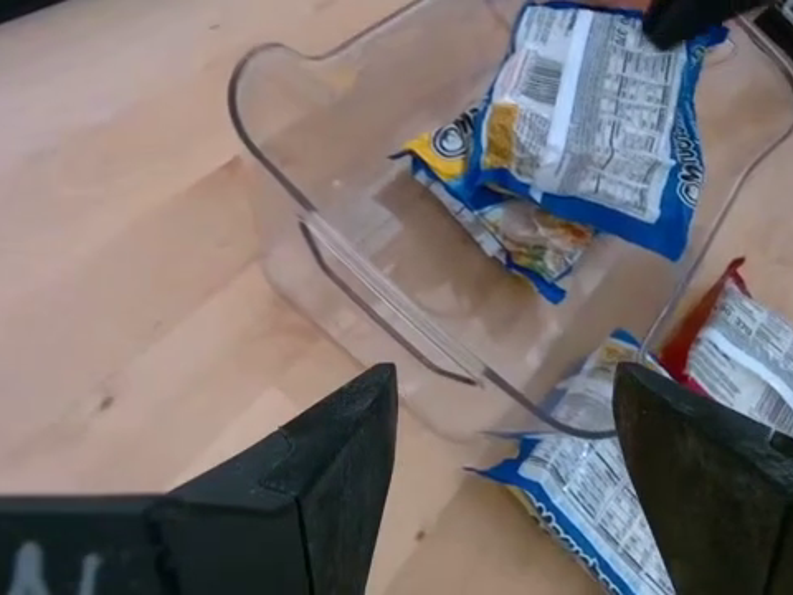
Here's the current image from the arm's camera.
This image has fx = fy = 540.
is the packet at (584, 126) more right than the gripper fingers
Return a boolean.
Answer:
True
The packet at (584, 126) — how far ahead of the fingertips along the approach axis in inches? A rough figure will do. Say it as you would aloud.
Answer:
Seven inches
